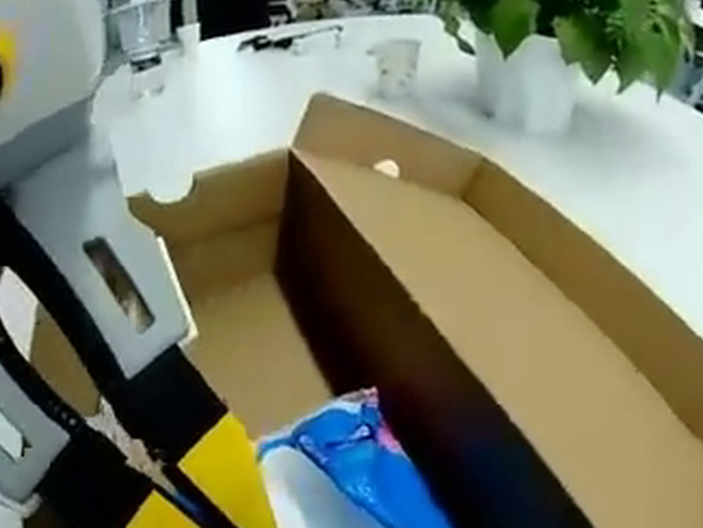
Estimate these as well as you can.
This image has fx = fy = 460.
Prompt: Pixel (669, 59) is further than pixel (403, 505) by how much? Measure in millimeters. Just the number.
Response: 260

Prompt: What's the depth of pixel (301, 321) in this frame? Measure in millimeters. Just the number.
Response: 276

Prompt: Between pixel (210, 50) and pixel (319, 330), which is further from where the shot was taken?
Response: pixel (210, 50)

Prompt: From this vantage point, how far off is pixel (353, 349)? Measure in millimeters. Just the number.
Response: 225

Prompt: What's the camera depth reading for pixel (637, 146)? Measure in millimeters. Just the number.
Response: 522

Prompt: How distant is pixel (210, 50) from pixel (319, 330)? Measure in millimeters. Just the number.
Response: 1167

